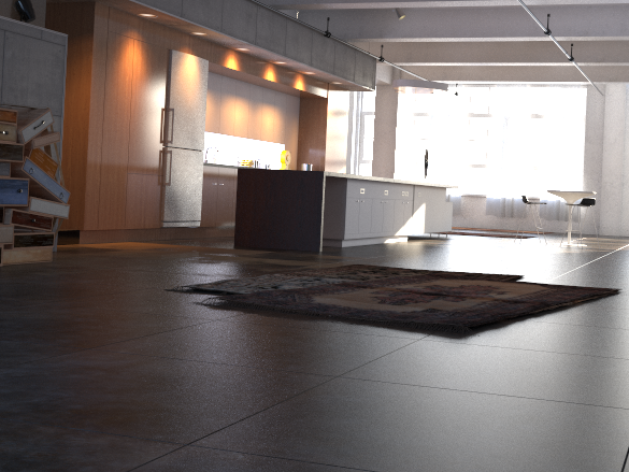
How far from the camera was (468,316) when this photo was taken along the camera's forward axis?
5.35m

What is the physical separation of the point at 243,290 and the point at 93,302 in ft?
3.64

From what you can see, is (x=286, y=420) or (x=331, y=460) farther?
(x=286, y=420)

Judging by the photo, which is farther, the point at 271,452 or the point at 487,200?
the point at 487,200

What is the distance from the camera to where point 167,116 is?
1223cm

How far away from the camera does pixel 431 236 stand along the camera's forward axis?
58.5 ft

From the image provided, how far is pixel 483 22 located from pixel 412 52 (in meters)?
3.58

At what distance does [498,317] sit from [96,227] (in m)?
6.73

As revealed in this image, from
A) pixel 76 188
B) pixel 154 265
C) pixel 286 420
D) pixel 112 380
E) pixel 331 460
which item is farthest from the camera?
pixel 76 188

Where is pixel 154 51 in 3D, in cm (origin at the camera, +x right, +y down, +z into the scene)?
(-198, -230, 1188)

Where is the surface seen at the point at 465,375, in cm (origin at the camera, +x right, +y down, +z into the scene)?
(59, 55, 372)

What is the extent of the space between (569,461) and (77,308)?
11.3ft

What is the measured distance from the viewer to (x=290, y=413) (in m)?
2.99

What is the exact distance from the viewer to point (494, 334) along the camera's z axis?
488 centimetres

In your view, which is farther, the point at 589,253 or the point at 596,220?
the point at 596,220

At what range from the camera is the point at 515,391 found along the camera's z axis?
11.3ft

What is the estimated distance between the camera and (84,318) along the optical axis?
16.1 ft

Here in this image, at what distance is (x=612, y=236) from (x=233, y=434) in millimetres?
21580

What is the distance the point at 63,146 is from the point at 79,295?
5.32 m

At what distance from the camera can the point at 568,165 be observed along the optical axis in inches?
928

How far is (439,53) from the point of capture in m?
19.1

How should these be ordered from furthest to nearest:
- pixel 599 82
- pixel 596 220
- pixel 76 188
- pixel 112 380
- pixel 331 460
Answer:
pixel 596 220 → pixel 599 82 → pixel 76 188 → pixel 112 380 → pixel 331 460

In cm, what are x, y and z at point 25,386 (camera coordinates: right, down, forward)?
(-95, 49, 326)
